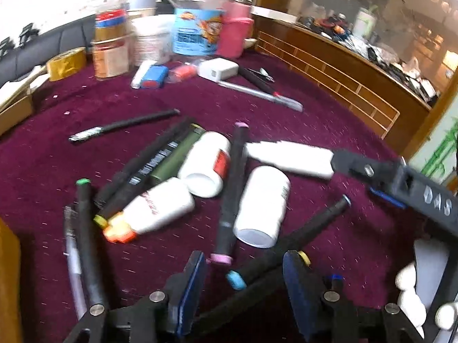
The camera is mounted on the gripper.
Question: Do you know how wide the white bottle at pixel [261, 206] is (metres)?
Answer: Best guess: 0.037 m.

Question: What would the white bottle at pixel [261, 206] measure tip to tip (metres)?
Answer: Around 0.067 m long.

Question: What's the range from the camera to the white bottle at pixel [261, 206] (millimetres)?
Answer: Maybe 156 mm.

